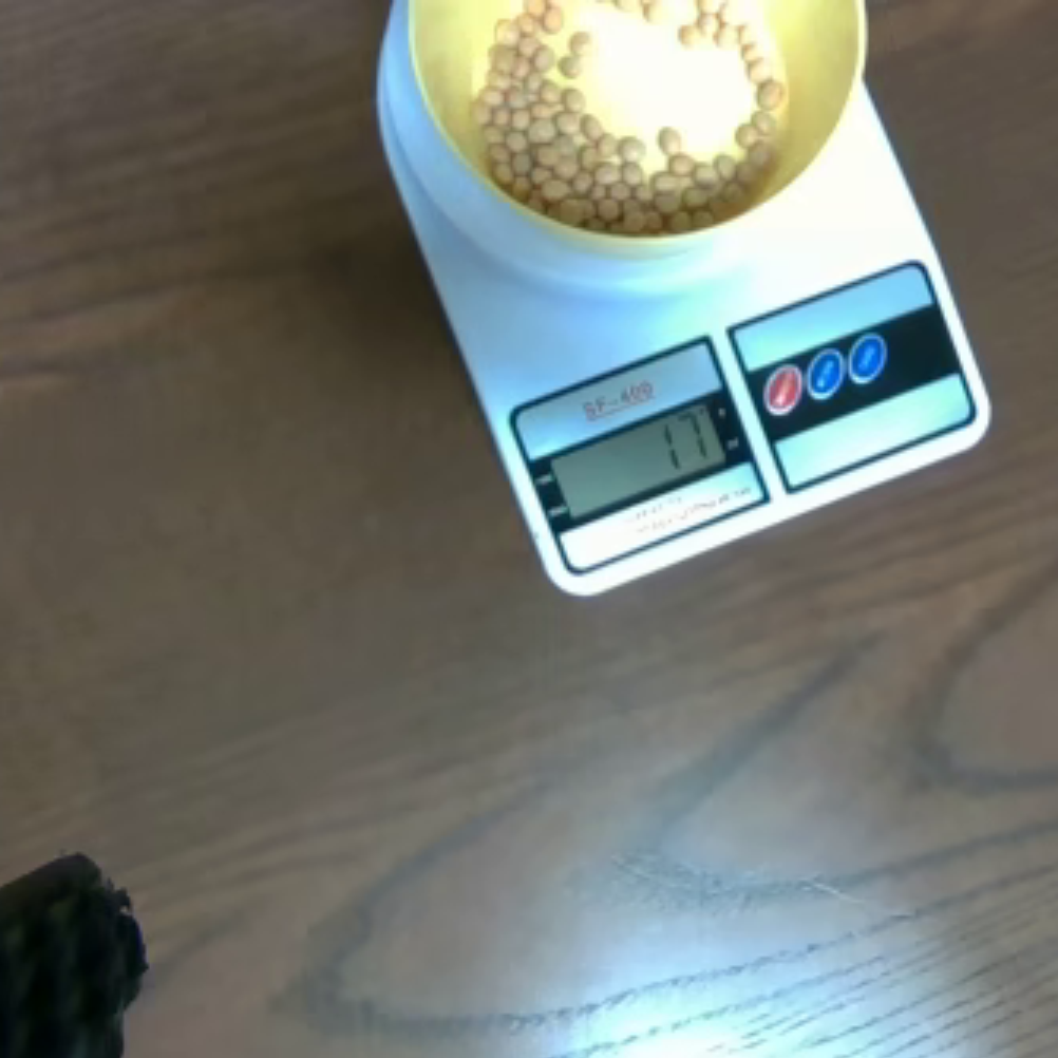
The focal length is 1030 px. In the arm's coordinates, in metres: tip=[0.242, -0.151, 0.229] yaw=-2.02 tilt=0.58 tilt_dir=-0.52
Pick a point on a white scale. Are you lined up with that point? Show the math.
White scale: at (726, 381)
Going straight down, the gripper lands at: (579, 764)
Offset right in the picture ≈ 0.044 m
Offset up in the picture ≈ 0.120 m
Picture right, in the arm's axes = (cos(yaw), sin(yaw)) = (cos(-2.02), sin(-2.02)) = (-0.434, -0.901)
Picture up, in the arm's axes = (-sin(yaw), cos(yaw)) = (0.901, -0.434)
Move = offset right × picture right + offset up × picture up = 0.044 × (-0.434, -0.901) + 0.120 × (0.901, -0.434) = (0.089, -0.092) m
Target = tip + move = (0.242, -0.151) + (0.089, -0.092) = (0.331, -0.243) m
Distance to move = √(0.089² + (-0.092)²) = 0.128 m
Lined up (within 0.02 m)? 0.128 ≥ 0.02, so no
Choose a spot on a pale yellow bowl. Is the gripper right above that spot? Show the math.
Pale yellow bowl: at (698, 96)
Going straight down, the gripper lands at: (579, 764)
Offset right in the picture ≈ 0.032 m
Offset up in the picture ≈ 0.200 m
Picture right, in the arm's axes = (cos(yaw), sin(yaw)) = (cos(-2.02), sin(-2.02)) = (-0.434, -0.901)
Picture up, in the arm's axes = (-sin(yaw), cos(yaw)) = (0.901, -0.434)
Move = offset right × picture right + offset up × picture up = 0.032 × (-0.434, -0.901) + 0.200 × (0.901, -0.434) = (0.166, -0.116) m
Target = tip + move = (0.242, -0.151) + (0.166, -0.116) = (0.408, -0.267) m
Distance to move = √(0.166² + (-0.116)²) = 0.203 m
Lined up (within 0.02 m)? 0.203 ≥ 0.02, so no
